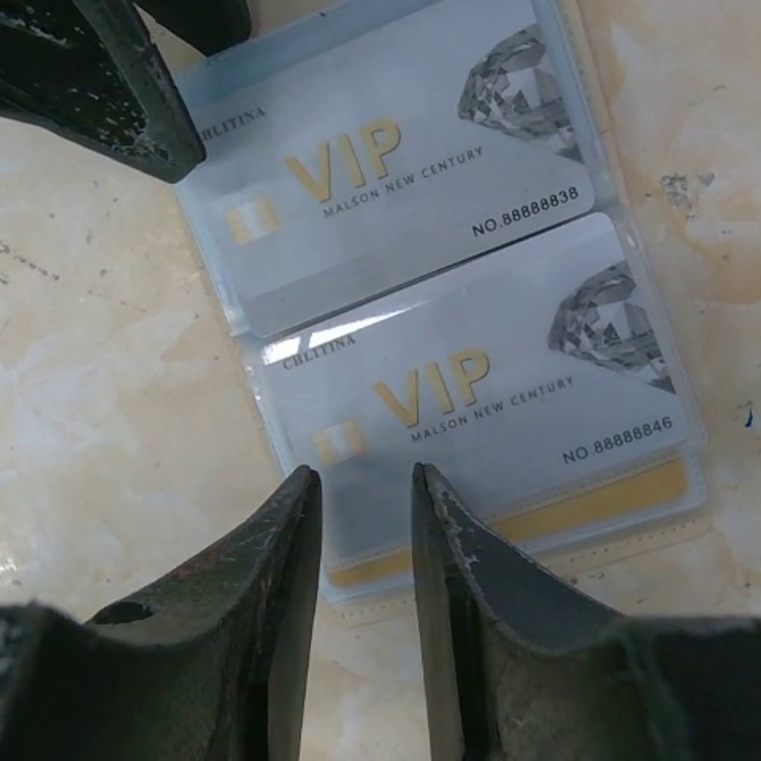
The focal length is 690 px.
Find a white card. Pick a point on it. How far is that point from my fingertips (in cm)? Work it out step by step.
Where the fingertips would meet: at (365, 480), depth ~ 14.9 cm
White card: at (395, 162), depth ~ 15.6 cm
Ahead = object depth - fingertip depth = 15.6 - 14.9 = 0.7 cm
Right of the fingertips ~ 0.7 cm
Down from the fingertips ~ -7.1 cm
Total distance = sqrt(ahead**2 + right**2 + down**2) = sqrt(0.7**2 + 0.7**2 + (-7.1)**2) = 7.2 cm
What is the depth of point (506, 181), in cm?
15.5
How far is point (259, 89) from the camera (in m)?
0.155
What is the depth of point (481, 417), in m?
0.156
